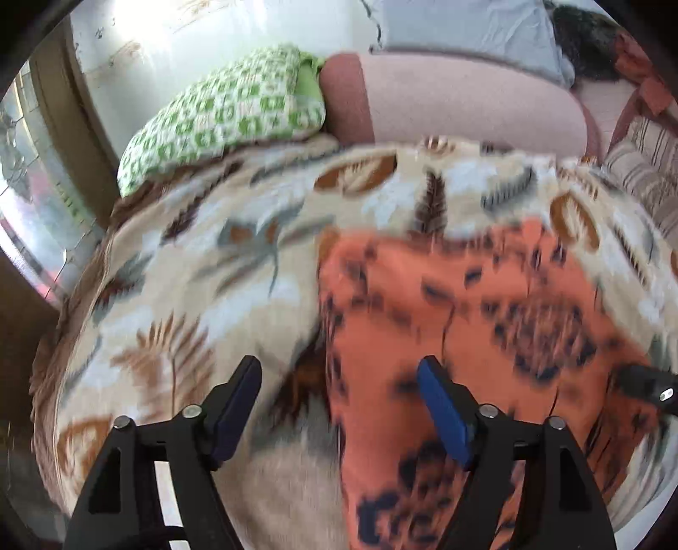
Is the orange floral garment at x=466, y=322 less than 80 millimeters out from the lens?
No
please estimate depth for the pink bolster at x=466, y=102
398 millimeters
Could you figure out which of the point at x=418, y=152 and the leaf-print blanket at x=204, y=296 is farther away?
The point at x=418, y=152
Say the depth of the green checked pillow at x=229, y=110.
377 millimeters
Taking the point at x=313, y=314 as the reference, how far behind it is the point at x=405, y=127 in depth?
215 millimeters
